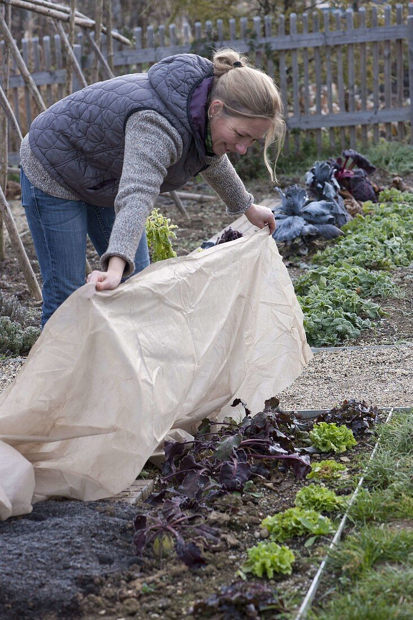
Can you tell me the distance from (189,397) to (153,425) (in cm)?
43

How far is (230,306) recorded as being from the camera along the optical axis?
2928 millimetres

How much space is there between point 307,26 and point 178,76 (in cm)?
785

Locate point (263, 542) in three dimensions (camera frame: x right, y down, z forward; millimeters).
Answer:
(166, 682, 2039)

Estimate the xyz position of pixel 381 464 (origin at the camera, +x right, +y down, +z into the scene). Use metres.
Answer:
(0.61, 0.53, 2.41)

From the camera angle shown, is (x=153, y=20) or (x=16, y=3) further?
(x=153, y=20)

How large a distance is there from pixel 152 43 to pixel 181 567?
8.96 m

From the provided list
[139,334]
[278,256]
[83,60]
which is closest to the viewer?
[139,334]

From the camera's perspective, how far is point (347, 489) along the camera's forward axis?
92.4 inches

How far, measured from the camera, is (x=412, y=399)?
3.11 m

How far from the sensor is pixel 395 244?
5.58 metres

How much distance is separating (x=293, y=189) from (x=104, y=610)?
470 centimetres

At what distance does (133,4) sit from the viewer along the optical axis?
14680 mm

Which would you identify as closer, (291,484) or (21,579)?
(21,579)

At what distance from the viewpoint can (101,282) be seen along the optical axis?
2221 millimetres

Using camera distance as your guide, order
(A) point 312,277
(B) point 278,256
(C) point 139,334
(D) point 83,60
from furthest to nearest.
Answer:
(D) point 83,60, (A) point 312,277, (B) point 278,256, (C) point 139,334

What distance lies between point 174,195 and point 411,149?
383cm

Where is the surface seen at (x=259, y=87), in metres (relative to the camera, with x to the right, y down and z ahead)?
(0.18, -0.76, 2.37)

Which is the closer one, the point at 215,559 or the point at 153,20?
the point at 215,559

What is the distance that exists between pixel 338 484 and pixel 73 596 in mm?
989

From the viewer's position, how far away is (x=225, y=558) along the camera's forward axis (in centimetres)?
201

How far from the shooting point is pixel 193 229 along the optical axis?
716 centimetres

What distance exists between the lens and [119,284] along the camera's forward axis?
2.39 meters
